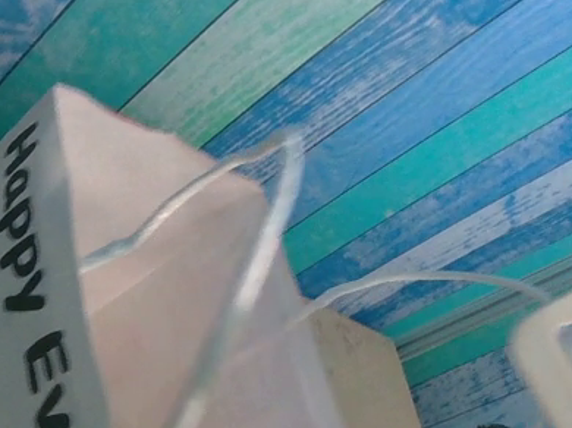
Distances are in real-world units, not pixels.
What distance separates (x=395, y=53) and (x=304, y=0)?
0.115 m

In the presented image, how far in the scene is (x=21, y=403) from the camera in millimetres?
152

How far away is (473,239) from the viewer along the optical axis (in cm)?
86.3

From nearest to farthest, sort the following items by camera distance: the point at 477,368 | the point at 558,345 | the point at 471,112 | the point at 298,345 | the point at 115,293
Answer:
the point at 558,345, the point at 298,345, the point at 115,293, the point at 471,112, the point at 477,368

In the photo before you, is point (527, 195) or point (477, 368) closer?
point (527, 195)

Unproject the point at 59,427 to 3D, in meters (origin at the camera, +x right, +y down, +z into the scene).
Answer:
(-0.058, 0.055, 0.141)

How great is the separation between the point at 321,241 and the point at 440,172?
17.9cm

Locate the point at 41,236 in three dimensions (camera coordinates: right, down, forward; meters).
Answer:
(-0.072, 0.007, 0.167)

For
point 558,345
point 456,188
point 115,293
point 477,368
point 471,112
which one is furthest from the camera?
point 477,368

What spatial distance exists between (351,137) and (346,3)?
6.43 inches

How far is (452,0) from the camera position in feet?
1.759

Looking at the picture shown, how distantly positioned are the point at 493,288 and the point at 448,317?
9.8cm

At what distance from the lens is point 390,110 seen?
62.7 centimetres

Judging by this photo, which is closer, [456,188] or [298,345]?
[298,345]

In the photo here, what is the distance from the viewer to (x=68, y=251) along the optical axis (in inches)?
6.19

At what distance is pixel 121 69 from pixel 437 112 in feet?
1.110

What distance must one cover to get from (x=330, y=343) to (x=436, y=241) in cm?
21.7

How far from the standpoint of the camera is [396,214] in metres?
0.776

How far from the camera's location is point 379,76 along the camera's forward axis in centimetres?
58.7

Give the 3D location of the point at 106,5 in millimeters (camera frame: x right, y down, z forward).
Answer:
(-143, -166, 465)

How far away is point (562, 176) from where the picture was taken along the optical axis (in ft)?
2.574

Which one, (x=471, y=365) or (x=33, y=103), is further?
(x=471, y=365)

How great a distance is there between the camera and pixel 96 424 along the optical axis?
136 millimetres
